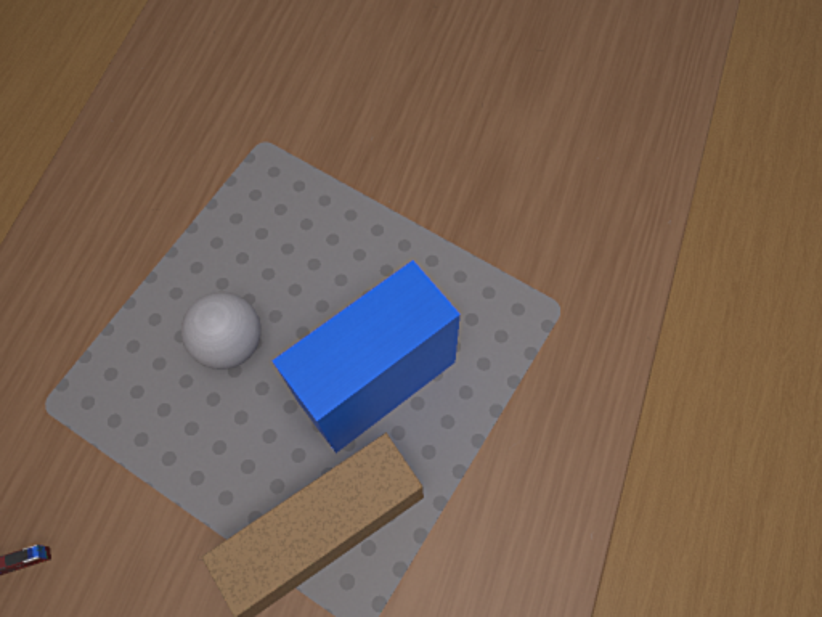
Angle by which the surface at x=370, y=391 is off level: 89 deg
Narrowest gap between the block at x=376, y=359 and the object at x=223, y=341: 5.0 cm
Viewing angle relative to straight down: 22 deg
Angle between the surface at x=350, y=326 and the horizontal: 0 deg
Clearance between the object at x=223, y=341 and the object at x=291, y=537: 12.5 cm
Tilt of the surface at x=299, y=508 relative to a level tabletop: 0 deg
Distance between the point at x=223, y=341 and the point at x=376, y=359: 14.4 cm
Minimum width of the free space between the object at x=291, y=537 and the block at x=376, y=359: 2.2 cm
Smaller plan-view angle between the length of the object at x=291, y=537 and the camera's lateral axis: 34 deg
